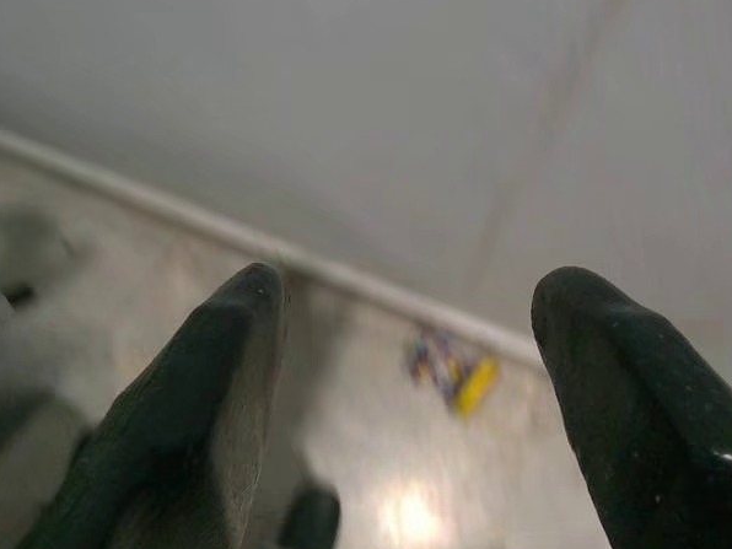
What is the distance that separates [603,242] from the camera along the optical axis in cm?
33.7

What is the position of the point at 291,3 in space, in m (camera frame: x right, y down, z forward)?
(-0.038, -0.137, 0.249)

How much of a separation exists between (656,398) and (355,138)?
0.988 feet

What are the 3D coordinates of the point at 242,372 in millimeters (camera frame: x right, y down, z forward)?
(-17, 13, 69)

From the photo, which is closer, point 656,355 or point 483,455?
point 656,355

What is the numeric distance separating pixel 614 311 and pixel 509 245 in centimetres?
32.6

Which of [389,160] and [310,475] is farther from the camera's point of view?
[310,475]

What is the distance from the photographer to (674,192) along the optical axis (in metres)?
0.269

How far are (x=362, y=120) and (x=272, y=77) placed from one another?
0.207ft

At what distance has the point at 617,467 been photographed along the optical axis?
0.070m

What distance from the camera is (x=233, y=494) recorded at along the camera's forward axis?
0.069 meters

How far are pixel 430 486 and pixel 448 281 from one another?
11.45 inches

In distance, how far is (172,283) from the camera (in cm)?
82.9

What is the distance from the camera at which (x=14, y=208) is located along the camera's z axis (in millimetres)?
875

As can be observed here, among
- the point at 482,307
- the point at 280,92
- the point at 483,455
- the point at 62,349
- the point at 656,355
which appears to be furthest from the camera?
the point at 62,349

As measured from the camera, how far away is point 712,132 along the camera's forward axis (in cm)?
22.4

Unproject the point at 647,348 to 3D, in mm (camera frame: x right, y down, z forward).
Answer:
(38, 10, 68)

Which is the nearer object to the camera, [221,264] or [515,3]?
[515,3]

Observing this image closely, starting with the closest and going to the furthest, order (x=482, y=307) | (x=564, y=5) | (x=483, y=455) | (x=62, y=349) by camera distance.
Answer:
(x=564, y=5) → (x=482, y=307) → (x=483, y=455) → (x=62, y=349)

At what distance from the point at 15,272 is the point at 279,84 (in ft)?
2.518

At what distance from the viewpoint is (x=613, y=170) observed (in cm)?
27.2

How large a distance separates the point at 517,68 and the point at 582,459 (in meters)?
0.203

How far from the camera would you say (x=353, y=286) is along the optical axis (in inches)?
25.87
